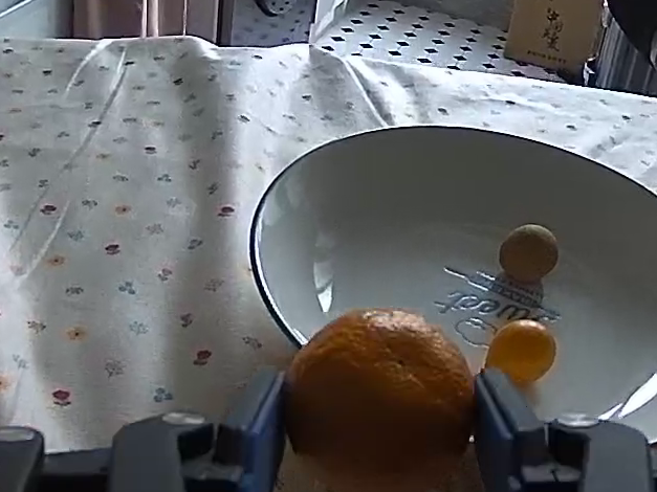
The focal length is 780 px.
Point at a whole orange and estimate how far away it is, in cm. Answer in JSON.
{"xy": [380, 387], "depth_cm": 12.6}
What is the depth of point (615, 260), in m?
0.35
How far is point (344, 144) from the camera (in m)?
0.35
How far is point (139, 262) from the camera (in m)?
0.32
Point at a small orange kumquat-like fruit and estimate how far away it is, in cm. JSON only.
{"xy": [519, 348], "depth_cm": 28.2}
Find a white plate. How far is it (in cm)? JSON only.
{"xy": [644, 236], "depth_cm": 35.2}
